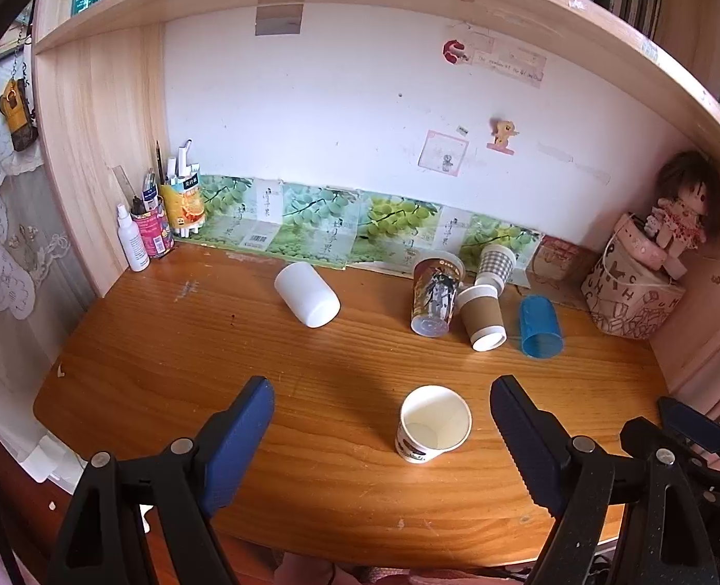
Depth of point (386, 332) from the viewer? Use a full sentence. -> Measured from the camera, point (386, 332) is 18.0 inches away.
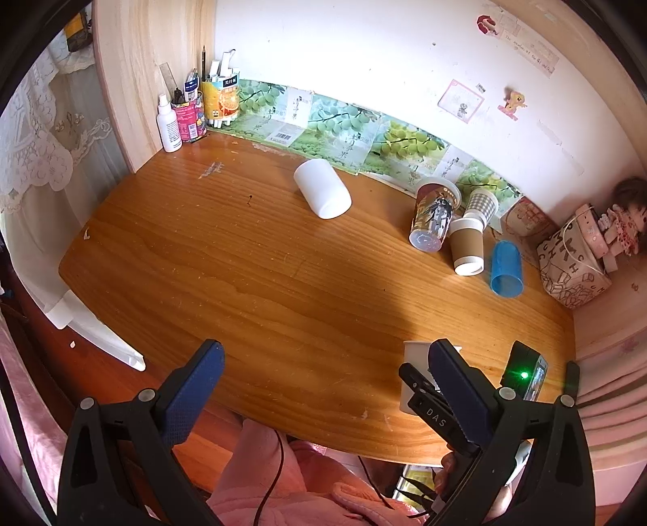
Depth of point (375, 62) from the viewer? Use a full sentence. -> Measured from the camera, point (375, 62) is 13.0 inches away.
